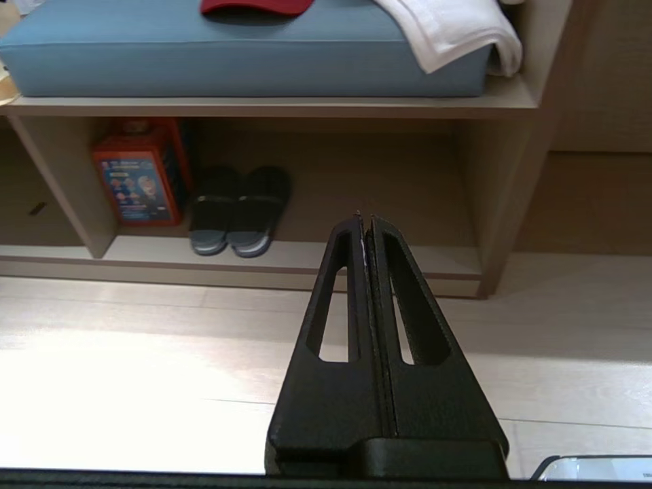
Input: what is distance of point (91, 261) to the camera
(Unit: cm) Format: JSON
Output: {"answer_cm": 93.1}
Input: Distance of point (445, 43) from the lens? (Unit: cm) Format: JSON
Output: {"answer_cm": 56.8}
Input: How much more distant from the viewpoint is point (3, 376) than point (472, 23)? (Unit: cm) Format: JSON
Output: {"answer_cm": 25.7}
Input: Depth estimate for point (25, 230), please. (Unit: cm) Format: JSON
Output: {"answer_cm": 99.6}
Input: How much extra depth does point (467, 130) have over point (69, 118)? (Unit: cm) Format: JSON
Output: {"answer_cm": 19.9}
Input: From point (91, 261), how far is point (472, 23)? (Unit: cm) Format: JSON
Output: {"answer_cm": 83.8}
